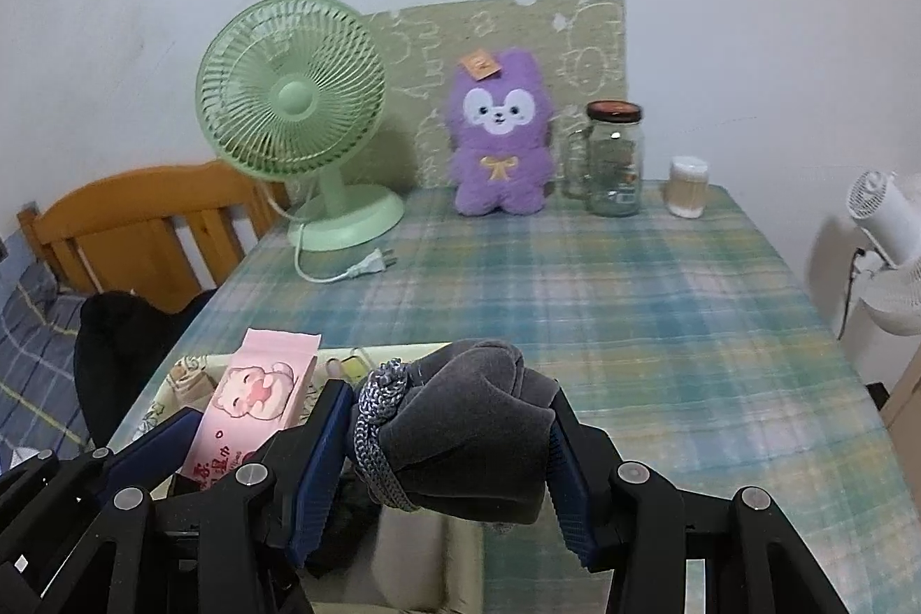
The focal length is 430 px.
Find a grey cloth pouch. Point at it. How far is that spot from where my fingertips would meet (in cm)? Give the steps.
Where the fingertips would meet: pixel (444, 400), depth ~ 12.9 cm
Grey cloth pouch: pixel (466, 445), depth ~ 9.2 cm
Forward = object depth - fingertip depth = 9.2 - 12.9 = -3.7 cm
Right of the fingertips ~ 0.5 cm
Down from the fingertips ~ 0.0 cm
Distance = sqrt(forward**2 + right**2 + down**2) = sqrt((-3.7)**2 + 0.5**2 + 0.0**2) = 3.7 cm
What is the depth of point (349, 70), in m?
0.411
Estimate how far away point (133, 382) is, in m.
0.653
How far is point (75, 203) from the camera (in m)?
0.749
